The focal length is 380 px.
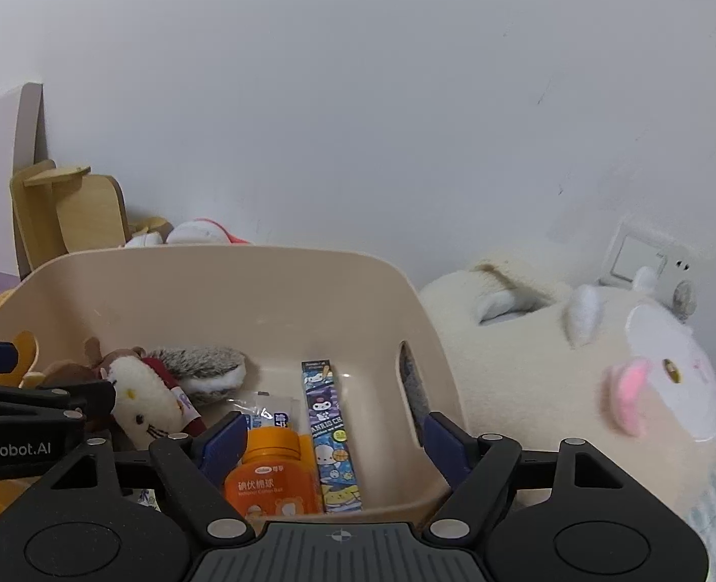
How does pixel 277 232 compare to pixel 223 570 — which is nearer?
pixel 223 570

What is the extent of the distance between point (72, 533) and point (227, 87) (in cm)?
41.4

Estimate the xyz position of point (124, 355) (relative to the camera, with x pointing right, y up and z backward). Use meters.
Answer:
(-0.171, -0.043, -0.236)

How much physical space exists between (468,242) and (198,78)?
35.0 centimetres

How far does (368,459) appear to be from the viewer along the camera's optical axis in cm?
24.9

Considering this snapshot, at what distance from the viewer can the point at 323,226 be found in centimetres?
41.8

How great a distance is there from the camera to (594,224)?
1.183 feet

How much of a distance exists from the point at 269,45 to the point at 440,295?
30.1cm

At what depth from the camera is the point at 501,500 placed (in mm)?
65

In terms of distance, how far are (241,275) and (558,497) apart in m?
0.260

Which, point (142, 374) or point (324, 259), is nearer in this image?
point (142, 374)

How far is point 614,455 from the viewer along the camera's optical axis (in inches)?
5.81

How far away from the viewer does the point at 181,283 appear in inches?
10.81

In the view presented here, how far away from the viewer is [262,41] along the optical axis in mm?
319

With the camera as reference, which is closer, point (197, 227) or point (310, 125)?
point (310, 125)

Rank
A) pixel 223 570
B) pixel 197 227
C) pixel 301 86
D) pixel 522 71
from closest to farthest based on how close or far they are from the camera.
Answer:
pixel 223 570, pixel 522 71, pixel 301 86, pixel 197 227

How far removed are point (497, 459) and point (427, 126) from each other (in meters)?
0.338

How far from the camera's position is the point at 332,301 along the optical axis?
29.4 centimetres

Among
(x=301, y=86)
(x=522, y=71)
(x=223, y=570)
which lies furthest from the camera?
(x=301, y=86)

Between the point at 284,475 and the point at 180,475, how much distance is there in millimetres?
125

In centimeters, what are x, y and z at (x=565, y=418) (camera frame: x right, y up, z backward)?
(11.0, -6.4, -16.9)

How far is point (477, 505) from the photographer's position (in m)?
0.061

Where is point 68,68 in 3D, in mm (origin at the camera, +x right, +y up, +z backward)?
(-385, 322, -333)
